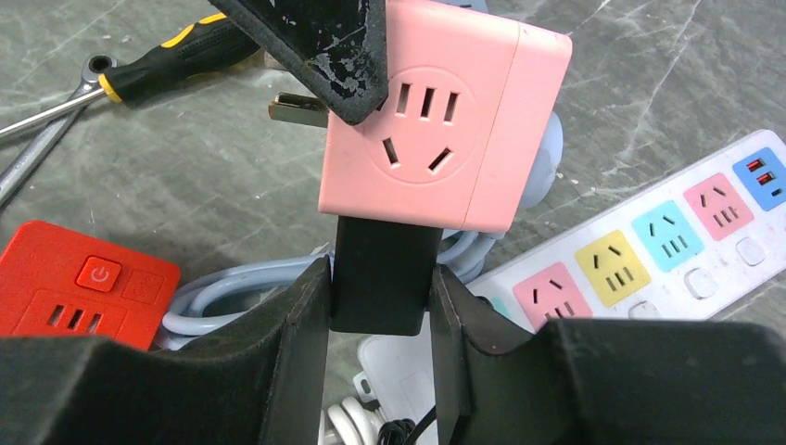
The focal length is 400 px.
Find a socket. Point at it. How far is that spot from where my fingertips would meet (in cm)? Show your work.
Where the fingertips would meet: pixel (384, 271), depth: about 14.9 cm
Socket: pixel (669, 238), depth: about 23.0 cm
Forward = object depth - fingertip depth = 23.0 - 14.9 = 8.1 cm
Right of the fingertips: about 16.1 cm
Down from the fingertips: about -0.8 cm
Total distance = sqrt(forward^2 + right^2 + down^2) = sqrt(8.1^2 + 16.1^2 + (-0.8)^2) = 18.0 cm
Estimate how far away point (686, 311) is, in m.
0.219
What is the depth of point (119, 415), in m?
0.037
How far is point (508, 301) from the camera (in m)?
0.210
